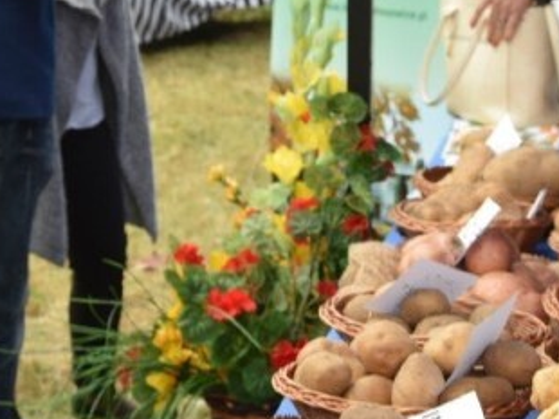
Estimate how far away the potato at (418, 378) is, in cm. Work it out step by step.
Opposite edges: (419, 351), (419, 411)
Physical span ≈ 7.6 cm
Span in pixels = 411 − 351 = 60 px
Focal length ≈ 1530 px
Distance = focal length × physical span ÷ span in pixels = 1530 × 7.6 ÷ 60 = 193.8 cm
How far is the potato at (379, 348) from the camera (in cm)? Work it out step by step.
Opposite edges: (404, 326), (364, 371)
Physical span ≈ 8.0 cm
Span in pixels = √((404 − 364)² + (371 − 326)²) = 60 px
Distance = focal length × physical span ÷ span in pixels = 1530 × 8.0 ÷ 60 = 204.0 cm
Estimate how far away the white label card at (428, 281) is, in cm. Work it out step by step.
Opposite edges: (370, 302), (474, 281)
Physical span ≈ 15.7 cm
Span in pixels = √((474 − 370)² + (302 − 281)²) = 106 px
Distance = focal length × physical span ÷ span in pixels = 1530 × 15.7 ÷ 106 = 226.6 cm
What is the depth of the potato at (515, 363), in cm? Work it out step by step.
Opposite edges: (487, 349), (536, 372)
Physical span ≈ 7.2 cm
Span in pixels = √((536 − 487)² + (372 − 349)²) = 54 px
Distance = focal length × physical span ÷ span in pixels = 1530 × 7.2 ÷ 54 = 204.0 cm
